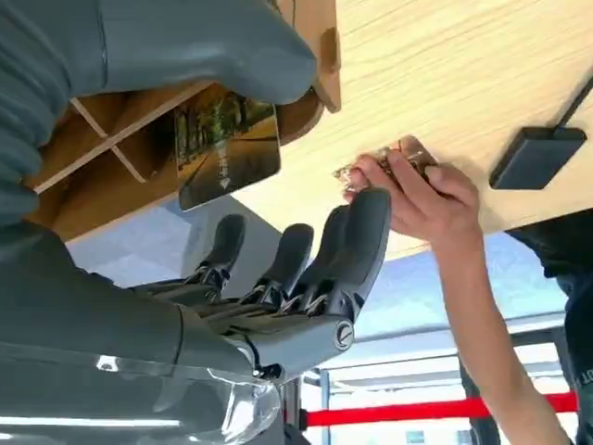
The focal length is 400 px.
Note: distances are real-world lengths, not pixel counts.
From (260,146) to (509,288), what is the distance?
290.6 cm

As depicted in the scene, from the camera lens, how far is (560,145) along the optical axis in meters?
0.326

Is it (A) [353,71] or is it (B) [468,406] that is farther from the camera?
(B) [468,406]

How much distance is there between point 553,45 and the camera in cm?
26.4

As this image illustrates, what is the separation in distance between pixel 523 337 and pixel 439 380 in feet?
2.537

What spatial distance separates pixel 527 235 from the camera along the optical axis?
69.5 cm

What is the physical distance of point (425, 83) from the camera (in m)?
0.289

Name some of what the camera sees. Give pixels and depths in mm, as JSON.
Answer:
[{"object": "box", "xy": [119, 129], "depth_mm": 172}, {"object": "green picture card", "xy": [227, 145], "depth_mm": 160}]

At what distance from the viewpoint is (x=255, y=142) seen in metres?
0.152

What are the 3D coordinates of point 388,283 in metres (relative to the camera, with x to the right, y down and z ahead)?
(0.582, 0.384, 2.540)

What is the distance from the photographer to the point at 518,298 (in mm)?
2822

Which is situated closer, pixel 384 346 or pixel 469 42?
pixel 469 42

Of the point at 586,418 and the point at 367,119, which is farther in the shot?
the point at 586,418

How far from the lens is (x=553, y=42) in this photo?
0.859ft

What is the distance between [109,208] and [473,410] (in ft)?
3.536

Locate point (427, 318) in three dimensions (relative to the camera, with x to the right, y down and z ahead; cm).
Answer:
(105.7, 77.5, 323.9)

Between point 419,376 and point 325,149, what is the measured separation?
3666 mm

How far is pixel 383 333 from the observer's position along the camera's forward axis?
142.45 inches
